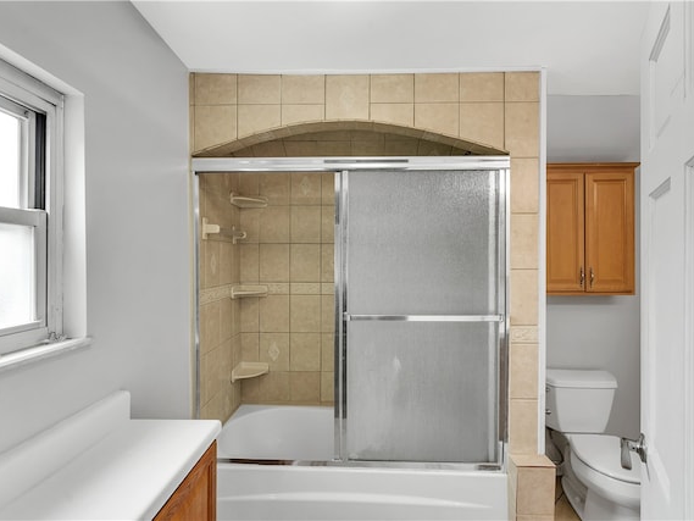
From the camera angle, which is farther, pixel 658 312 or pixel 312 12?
pixel 312 12

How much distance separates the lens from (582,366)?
3142 millimetres

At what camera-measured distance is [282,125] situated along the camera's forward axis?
2565 mm

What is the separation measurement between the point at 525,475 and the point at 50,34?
2.57 metres

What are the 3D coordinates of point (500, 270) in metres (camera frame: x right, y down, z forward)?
(0.79, 0.05, 2.53)

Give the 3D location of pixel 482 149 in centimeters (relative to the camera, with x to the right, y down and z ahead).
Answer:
(72, -59, 261)

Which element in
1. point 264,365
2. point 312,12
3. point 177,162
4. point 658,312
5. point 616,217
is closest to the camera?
point 658,312

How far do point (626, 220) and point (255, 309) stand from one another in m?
2.54

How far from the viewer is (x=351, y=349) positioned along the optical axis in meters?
2.61

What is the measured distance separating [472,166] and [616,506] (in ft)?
6.37

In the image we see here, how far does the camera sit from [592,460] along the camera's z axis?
2584mm

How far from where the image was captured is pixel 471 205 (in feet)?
8.40

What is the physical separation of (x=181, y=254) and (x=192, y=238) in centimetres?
17

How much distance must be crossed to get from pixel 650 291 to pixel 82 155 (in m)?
1.68

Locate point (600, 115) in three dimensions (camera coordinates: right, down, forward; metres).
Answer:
(1.60, -0.92, 3.09)

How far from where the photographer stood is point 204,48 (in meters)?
2.30

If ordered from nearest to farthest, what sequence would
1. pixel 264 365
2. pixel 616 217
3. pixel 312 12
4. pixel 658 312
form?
pixel 658 312
pixel 312 12
pixel 616 217
pixel 264 365

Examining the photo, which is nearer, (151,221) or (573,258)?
(151,221)

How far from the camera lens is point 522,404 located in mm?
2525

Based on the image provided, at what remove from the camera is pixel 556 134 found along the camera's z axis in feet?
10.2

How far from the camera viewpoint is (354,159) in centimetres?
258

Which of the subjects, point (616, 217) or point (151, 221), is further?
point (616, 217)

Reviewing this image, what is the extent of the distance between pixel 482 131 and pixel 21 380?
2192 mm
